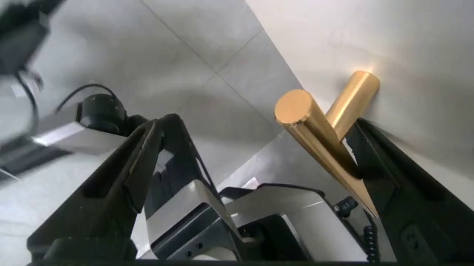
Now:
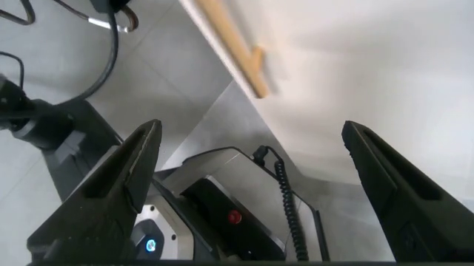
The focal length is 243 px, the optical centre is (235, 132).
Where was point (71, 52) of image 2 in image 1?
[173, 63]
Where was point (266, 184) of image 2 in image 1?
[347, 247]
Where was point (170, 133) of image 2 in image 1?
[253, 141]
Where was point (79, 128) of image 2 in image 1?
[168, 147]
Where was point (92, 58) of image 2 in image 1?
[191, 68]
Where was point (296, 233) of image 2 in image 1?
out of view
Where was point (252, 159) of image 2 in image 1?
[337, 212]
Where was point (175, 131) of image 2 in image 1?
[258, 140]
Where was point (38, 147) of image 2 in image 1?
hidden
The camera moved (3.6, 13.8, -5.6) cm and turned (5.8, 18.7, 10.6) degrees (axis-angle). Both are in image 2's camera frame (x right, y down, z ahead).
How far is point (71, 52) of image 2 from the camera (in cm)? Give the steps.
Same point in image 1: (173, 63)
Lens distortion: small
Without the rotation = (173, 63) rotated by (-5.8, -18.7, -10.6) degrees = (68, 102)
Shift in y = 102 − 52 = 50 px
Pixels from centre = 102 − 132 = -30 px
Depth = (focal length × move down − pixels from centre × move ahead) / shift = (243 × 13.8 − (-30) × (-5.6)) / 50 = (3353.4 − 168) / 50 = 3185.4 / 50 = 63.7 cm
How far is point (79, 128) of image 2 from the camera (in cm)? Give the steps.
Same point in image 1: (168, 147)
Lens distortion: small
Without the rotation = (168, 147) rotated by (-5.8, -18.7, -10.6) degrees = (76, 199)
Shift in y = 199 − 128 = 71 px
Pixels from centre = 199 − 132 = 67 px
Depth = (focal length × move down − pixels from centre × move ahead) / shift = (243 × 13.8 − 67 × (-5.6)) / 71 = (3353.4 − (-375.2)) / 71 = 3728.6 / 71 = 52.5 cm
